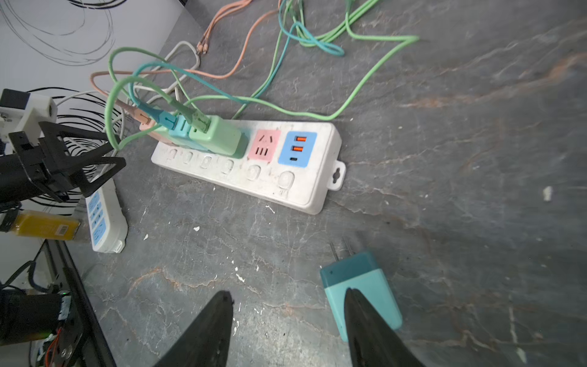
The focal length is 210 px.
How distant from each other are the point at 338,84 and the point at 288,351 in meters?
0.250

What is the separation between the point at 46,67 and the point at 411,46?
760mm

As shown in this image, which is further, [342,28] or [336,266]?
[342,28]

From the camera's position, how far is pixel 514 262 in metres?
0.124

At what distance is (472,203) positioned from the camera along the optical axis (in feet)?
0.469

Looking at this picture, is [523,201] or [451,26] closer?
[523,201]

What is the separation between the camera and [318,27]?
28.2cm

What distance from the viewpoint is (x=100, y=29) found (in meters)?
0.540

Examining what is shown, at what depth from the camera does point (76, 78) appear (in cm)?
52.5

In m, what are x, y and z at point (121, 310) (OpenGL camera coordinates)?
(-0.238, -0.174, -0.296)

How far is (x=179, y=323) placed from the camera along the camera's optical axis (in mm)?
236

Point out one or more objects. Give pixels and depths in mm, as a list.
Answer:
- pink socket [264,144]: 218 mm
- white power strip [248,171]: 215 mm
- grey worktop [476,159]: 150 mm

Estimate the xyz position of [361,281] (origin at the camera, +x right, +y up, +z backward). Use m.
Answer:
(0.050, -0.062, -0.138)

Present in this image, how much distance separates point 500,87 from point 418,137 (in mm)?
63

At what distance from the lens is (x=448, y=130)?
0.165 m

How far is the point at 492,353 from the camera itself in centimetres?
11.7

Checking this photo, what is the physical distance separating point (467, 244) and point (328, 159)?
112 millimetres
